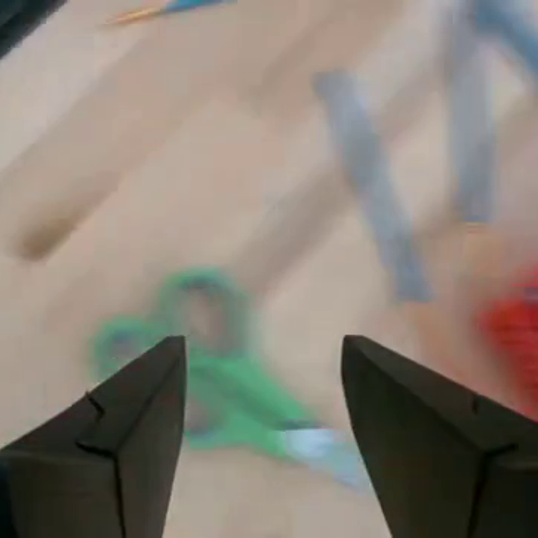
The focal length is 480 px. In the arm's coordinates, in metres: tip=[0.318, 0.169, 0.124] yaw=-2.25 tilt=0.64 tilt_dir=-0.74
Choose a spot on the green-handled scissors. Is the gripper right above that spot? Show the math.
Green-handled scissors: at (245, 411)
Going straight down, the gripper lands at: (227, 382)
Gap right in the image ≈ 0.008 m
Gap up in the image ≈ -0.013 m
Image right, in the arm's axes = (cos(yaw), sin(yaw)) = (cos(-2.25), sin(-2.25)) = (-0.628, -0.778)
Image up, in the arm's axes = (-sin(yaw), cos(yaw)) = (0.778, -0.628)
Move = gap right × image right + gap up × image up = 0.008 × (-0.628, -0.778) + (-0.013) × (0.778, -0.628) = (-0.015, 0.002) m
Goal = tip + move = (0.318, 0.169) + (-0.015, 0.002) = (0.303, 0.171) m
Distance to move = √((-0.015)² + 0.002²) = 0.015 m
Lined up (within 0.02 m)? 0.015 < 0.02, so yes
